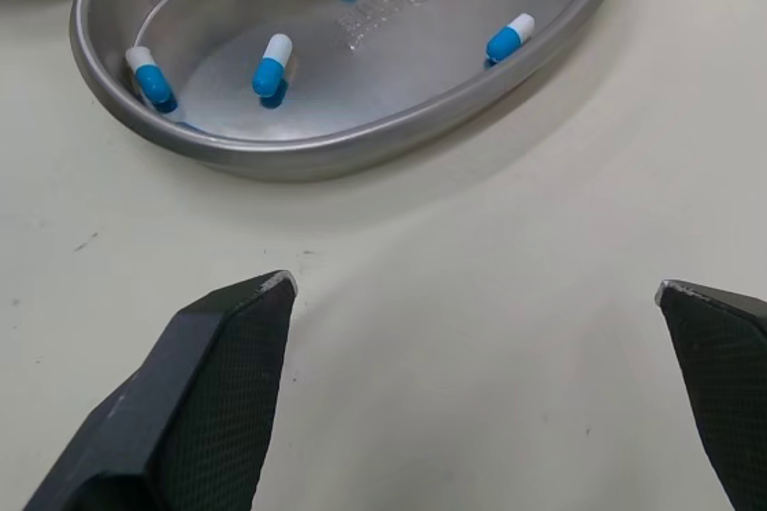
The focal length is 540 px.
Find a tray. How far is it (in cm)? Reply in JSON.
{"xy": [388, 69], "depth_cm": 17.2}
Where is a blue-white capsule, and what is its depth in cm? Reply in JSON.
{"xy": [518, 30], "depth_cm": 16.9}
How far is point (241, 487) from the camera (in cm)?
7.3
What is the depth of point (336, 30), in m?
0.18
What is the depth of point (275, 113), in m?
0.16
